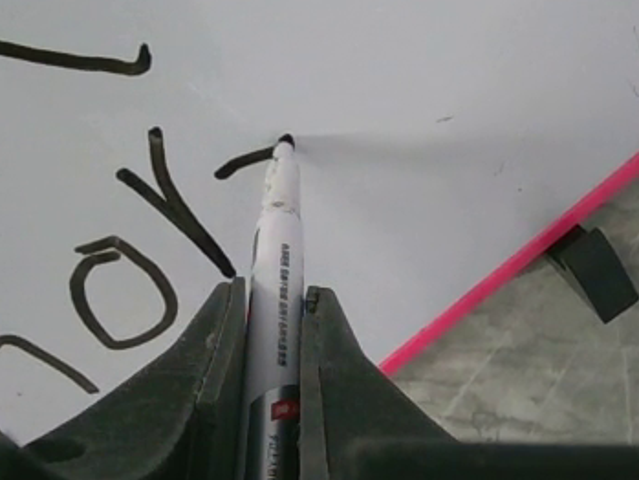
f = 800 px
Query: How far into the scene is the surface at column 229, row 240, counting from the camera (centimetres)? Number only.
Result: 20.1
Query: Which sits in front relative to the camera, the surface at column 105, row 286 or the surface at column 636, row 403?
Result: surface at column 105, row 286
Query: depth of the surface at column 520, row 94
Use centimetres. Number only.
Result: 20.0
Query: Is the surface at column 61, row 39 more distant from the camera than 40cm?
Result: no
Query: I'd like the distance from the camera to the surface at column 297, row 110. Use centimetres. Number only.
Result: 18.5
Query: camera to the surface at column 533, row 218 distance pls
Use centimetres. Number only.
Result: 22.6
